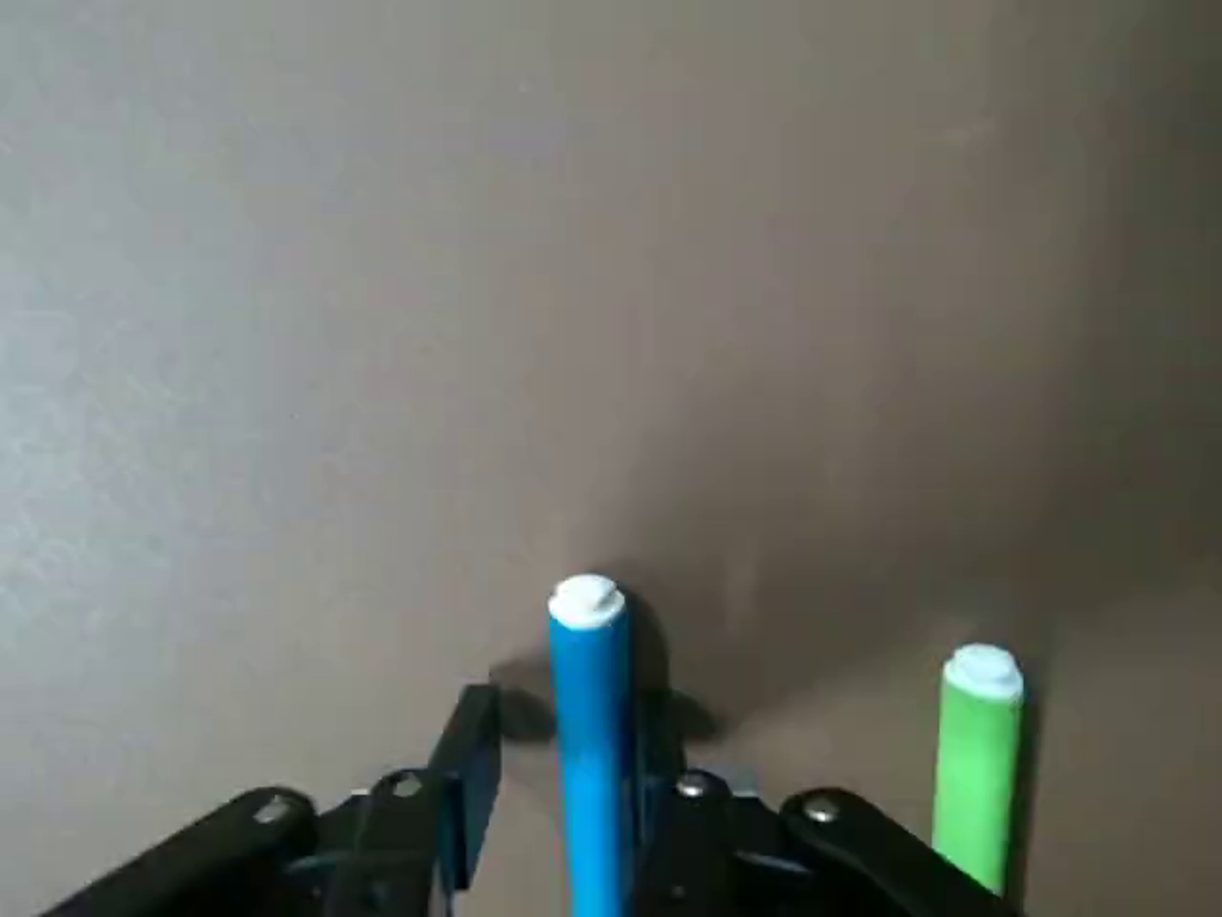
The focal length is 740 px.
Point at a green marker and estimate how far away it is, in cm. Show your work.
Position in the image: (982, 765)
Endpoints: (936, 766), (1020, 771)
Span in pixels = sqrt((1020 - 936)^2 + (771 - 766)^2) = 84 px
Real span: about 1.7 cm
Distance from the camera = focal length * real span / span in pixels = 740 * 1.7 / 84 = 15.0 cm
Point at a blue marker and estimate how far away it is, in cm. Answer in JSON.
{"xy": [590, 725], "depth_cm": 14.6}
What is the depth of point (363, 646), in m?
0.15
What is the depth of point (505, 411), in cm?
14.1
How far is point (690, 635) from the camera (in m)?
0.15
